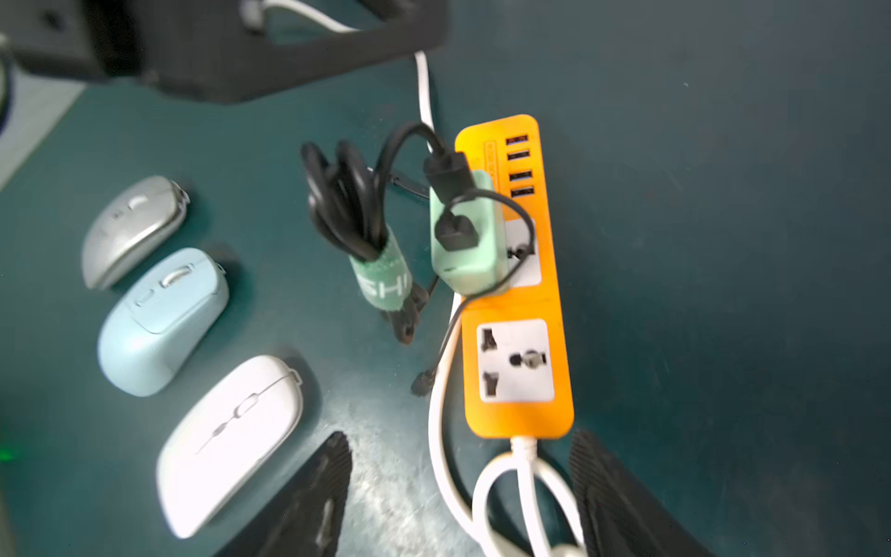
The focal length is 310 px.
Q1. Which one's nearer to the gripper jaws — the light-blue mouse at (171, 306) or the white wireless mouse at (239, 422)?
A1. white wireless mouse

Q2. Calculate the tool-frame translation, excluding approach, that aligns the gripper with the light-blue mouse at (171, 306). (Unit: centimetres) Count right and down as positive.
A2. -20.4, 3.2

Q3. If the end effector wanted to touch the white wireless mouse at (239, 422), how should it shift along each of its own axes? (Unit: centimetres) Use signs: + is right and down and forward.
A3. -13.7, 7.9, 7.3

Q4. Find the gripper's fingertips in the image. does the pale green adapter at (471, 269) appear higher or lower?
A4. higher

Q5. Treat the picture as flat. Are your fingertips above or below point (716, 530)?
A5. above

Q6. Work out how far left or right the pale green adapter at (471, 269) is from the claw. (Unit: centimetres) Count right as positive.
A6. 0.6

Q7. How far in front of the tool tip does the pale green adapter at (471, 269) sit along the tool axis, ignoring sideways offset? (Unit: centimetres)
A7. 5.0

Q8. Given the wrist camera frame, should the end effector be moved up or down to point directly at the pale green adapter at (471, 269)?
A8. up

